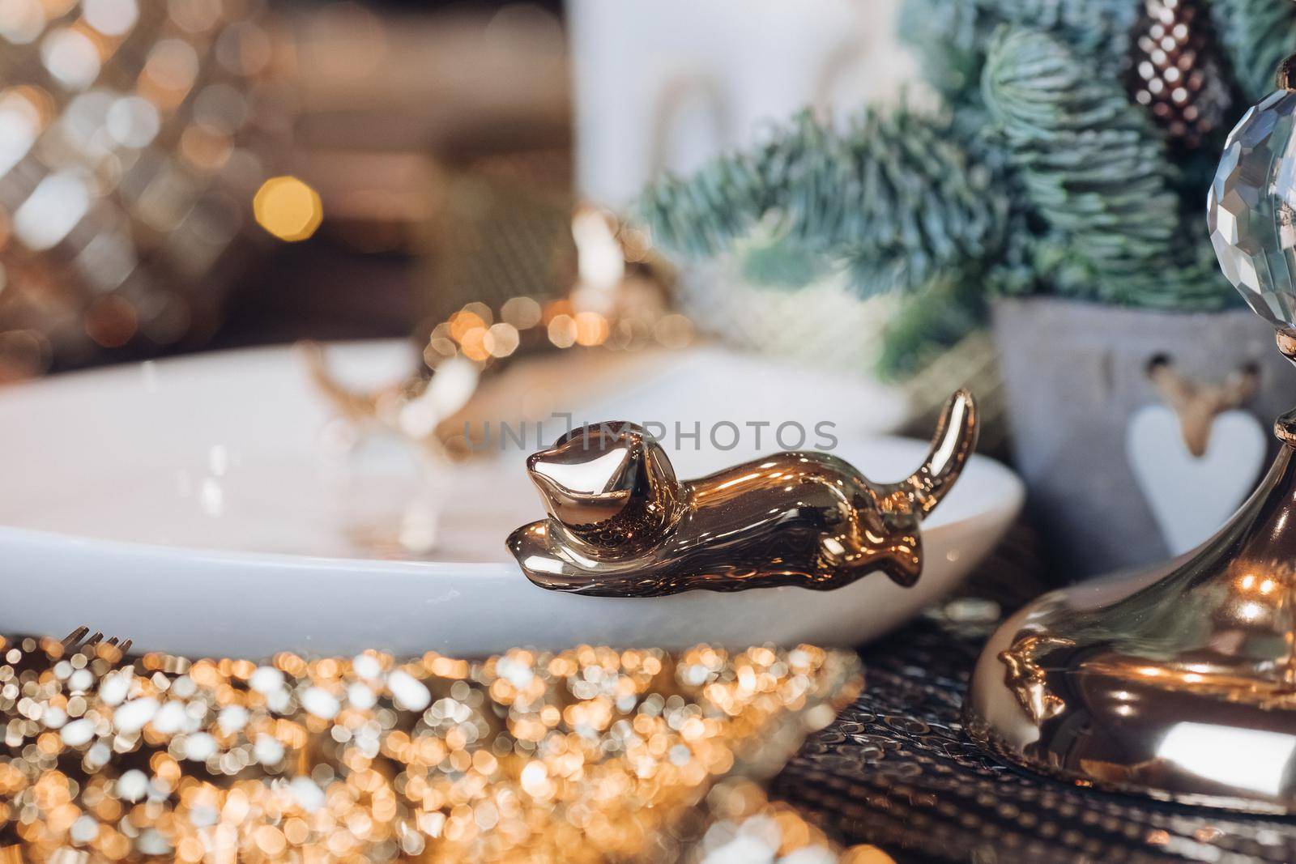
(1) how wide the white heart ornament is?
Solution: Something like 1.4 inches.
(2) What would the golden cat figurine at (726,514) measure tip to tip?
Solution: Approximately 3.9 inches.
(3) Along the viewing direction, how far away is the golden cat figurine at (726,514)?
Solution: Somewhere near 16.2 inches.
